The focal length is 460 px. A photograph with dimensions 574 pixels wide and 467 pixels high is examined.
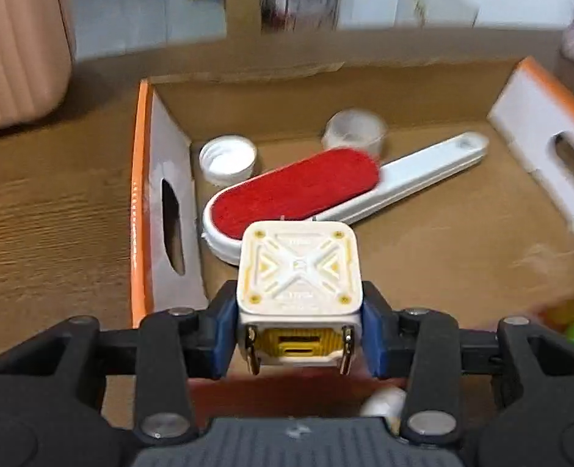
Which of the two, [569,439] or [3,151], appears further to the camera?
[3,151]

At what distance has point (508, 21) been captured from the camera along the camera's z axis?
922 mm

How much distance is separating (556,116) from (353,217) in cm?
19.3

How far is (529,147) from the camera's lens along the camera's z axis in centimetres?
34.6

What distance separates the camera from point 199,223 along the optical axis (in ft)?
0.99

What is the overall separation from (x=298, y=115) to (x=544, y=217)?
0.21 meters

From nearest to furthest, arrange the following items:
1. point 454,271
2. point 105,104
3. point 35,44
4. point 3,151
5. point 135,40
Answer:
point 454,271 < point 35,44 < point 3,151 < point 105,104 < point 135,40

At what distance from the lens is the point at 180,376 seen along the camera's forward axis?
3.08 inches

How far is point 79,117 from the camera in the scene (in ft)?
1.26

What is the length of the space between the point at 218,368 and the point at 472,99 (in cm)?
35.2

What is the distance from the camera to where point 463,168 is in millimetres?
337

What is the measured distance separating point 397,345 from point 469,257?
0.685ft

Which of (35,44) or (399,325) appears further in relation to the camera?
(35,44)

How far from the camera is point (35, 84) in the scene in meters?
0.33

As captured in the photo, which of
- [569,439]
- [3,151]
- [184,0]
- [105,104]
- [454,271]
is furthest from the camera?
[184,0]

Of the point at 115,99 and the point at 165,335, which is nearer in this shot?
the point at 165,335

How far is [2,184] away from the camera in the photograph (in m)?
0.32

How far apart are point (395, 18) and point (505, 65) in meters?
1.22

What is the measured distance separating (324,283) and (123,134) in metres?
0.29

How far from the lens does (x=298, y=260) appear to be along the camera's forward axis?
14.5 centimetres

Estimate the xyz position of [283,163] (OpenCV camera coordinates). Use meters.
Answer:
(-0.003, -0.053, 0.343)

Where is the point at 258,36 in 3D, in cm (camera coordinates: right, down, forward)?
(-3.4, -22.5, 48.9)

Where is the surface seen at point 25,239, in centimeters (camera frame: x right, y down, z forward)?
(-18.7, 0.9, 28.9)
